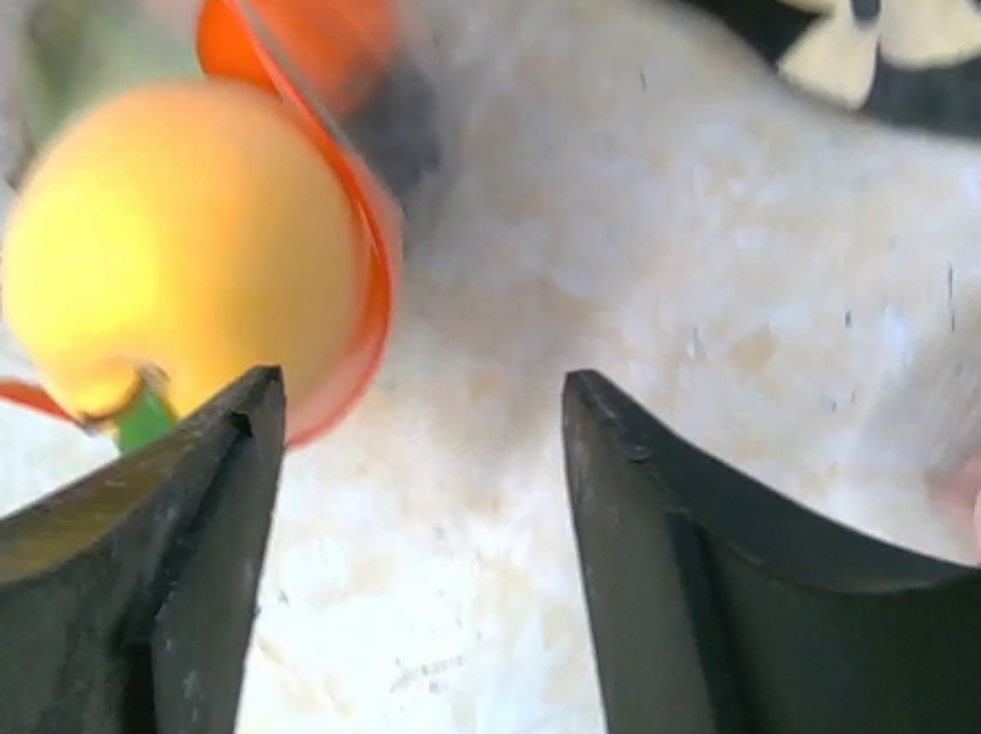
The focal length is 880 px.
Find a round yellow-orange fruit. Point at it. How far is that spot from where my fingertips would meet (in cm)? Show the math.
Where the fingertips would meet: at (425, 377), depth ≈ 14.9 cm
Round yellow-orange fruit: at (183, 241), depth ≈ 16.7 cm
Forward = object depth - fingertip depth = 16.7 - 14.9 = 1.8 cm
Right of the fingertips ≈ -4.7 cm
Down from the fingertips ≈ -2.4 cm
Total distance = √(forward² + right² + down²) = √(1.8² + (-4.7)² + (-2.4)²) = 5.6 cm
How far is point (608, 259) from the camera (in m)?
0.373
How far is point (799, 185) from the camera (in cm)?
36.0
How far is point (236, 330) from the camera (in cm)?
17.1
